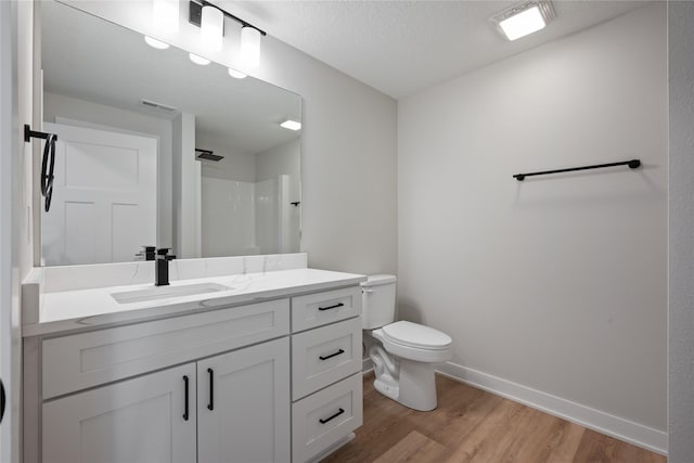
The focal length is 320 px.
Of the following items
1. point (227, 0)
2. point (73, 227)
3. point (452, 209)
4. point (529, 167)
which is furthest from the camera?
point (452, 209)

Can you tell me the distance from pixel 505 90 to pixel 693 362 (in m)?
1.86

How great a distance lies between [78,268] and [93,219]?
20cm

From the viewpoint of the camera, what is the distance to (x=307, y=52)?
2.08m

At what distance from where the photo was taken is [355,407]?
1602 millimetres

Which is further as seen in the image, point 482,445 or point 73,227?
point 482,445

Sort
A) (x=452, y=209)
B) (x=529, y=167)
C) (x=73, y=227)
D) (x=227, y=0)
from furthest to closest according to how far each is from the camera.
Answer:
1. (x=452, y=209)
2. (x=529, y=167)
3. (x=227, y=0)
4. (x=73, y=227)

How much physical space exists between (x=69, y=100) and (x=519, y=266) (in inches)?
98.6

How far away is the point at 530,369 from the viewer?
6.72ft

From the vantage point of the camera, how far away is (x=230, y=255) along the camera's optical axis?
5.72ft

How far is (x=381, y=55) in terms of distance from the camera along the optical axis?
211 cm

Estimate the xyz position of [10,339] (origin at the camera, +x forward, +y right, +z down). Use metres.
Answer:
(0.42, -0.44, 0.14)

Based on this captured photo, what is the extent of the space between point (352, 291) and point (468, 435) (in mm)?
1028

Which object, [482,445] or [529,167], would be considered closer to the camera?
[482,445]

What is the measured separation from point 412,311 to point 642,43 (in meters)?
2.16

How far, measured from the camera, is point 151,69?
1479mm

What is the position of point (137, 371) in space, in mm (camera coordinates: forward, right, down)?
(942, -617, 411)

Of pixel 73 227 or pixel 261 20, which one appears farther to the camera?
pixel 261 20

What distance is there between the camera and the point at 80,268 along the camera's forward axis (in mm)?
1277

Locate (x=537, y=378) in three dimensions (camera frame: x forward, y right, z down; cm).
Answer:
(202, 120, 93)

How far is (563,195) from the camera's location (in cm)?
192

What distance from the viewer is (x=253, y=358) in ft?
3.95

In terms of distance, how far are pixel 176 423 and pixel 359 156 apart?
1.94 metres
